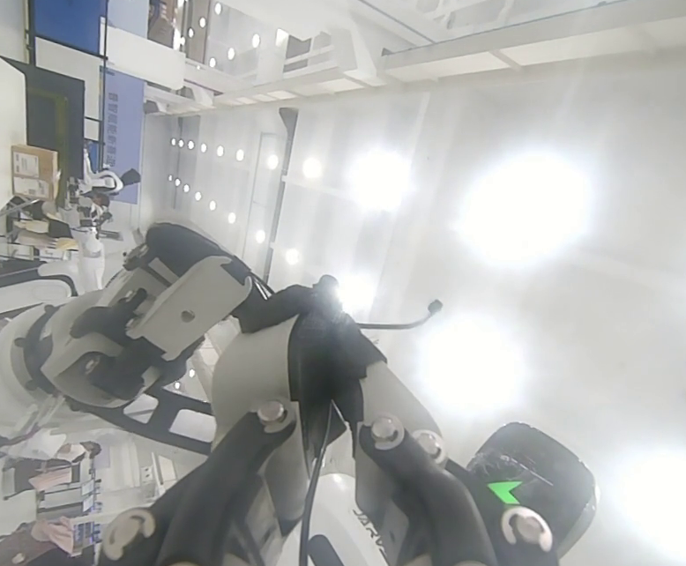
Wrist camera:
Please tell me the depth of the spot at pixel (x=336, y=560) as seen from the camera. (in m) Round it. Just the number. 0.4
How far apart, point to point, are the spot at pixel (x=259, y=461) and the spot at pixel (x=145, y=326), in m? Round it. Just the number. 0.1
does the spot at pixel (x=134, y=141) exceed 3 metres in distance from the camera Yes
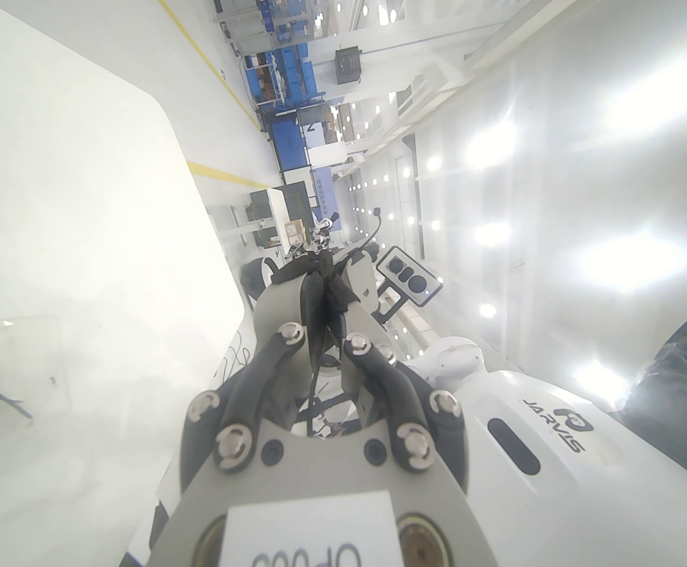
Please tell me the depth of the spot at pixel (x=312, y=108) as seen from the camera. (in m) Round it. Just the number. 5.2
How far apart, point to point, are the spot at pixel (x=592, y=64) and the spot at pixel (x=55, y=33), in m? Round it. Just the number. 4.9
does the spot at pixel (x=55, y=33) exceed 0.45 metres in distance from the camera Yes
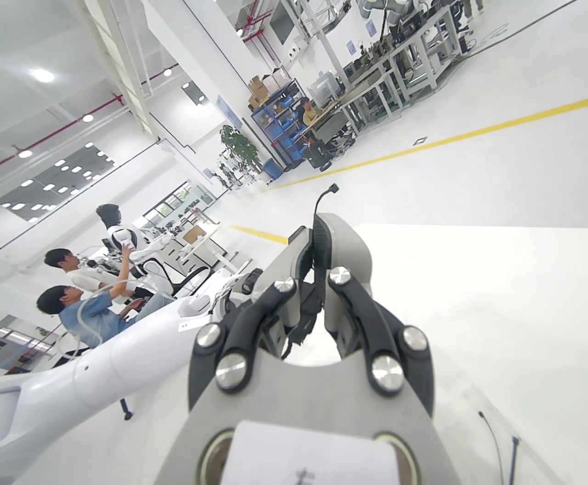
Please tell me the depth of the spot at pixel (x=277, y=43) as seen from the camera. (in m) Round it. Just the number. 5.6
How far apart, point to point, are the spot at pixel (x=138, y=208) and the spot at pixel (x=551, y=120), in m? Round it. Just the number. 7.1
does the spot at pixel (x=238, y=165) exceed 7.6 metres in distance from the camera No
